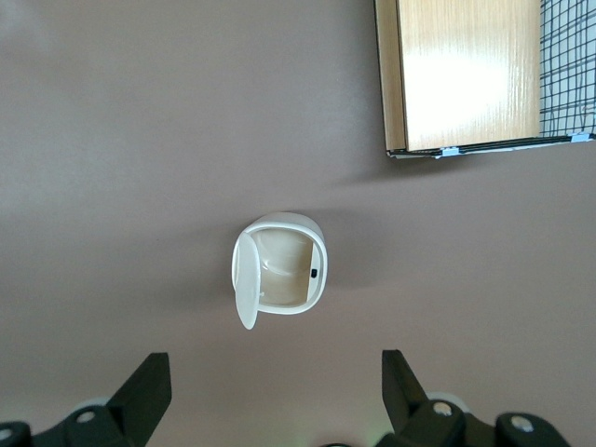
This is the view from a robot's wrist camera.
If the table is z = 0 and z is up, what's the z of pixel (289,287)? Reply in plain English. Relative to the table, the height of pixel (289,287) is 2.6 inches.
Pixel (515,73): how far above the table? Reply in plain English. Pixel (515,73) is 5.7 inches above the table.
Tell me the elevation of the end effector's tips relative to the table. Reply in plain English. The fingertips are 18.4 inches off the table.
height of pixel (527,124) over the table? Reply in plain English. Pixel (527,124) is 5.7 inches above the table.
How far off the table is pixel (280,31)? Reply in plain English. Pixel (280,31) is 0.0 inches above the table.
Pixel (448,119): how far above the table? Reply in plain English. Pixel (448,119) is 5.7 inches above the table.
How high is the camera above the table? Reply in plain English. The lens's height over the table is 23.9 inches.
